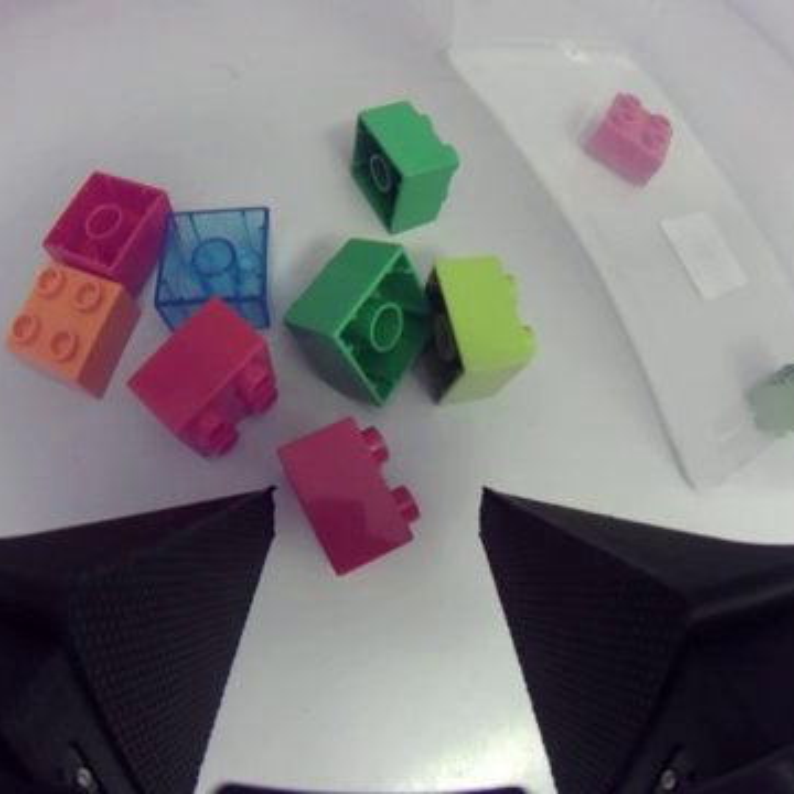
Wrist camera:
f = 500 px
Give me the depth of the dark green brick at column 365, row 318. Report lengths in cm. 12.6 centimetres.
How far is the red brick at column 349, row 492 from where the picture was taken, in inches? 4.3 inches.
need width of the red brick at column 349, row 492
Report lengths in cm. 2.0 centimetres.
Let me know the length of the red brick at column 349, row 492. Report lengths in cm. 3.2 centimetres.
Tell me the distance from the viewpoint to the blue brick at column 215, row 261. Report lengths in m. 0.135 metres.
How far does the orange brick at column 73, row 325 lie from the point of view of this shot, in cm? 12.5 centimetres.
